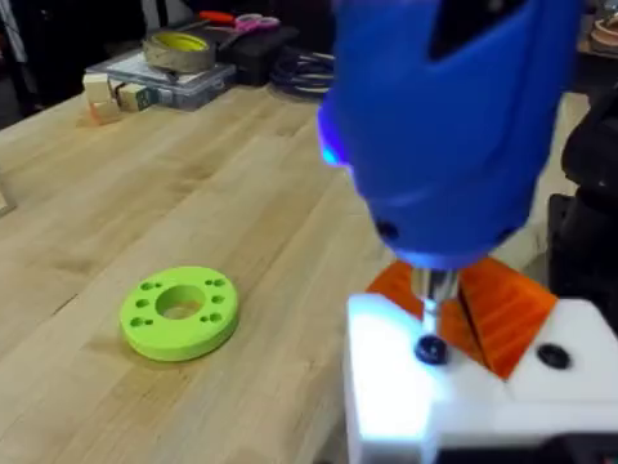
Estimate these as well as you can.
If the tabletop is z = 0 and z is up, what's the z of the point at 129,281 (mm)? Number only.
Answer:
0
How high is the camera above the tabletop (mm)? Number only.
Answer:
288
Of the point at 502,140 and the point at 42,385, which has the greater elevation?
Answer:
point at 502,140
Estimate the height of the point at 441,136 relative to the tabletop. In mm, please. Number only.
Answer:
253
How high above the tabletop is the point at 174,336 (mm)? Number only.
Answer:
20
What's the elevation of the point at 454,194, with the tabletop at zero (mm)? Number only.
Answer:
242
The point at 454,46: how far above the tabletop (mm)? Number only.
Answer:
267
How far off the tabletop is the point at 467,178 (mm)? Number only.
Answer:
246
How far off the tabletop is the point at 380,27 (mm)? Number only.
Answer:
268
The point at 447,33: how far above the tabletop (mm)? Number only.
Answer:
269
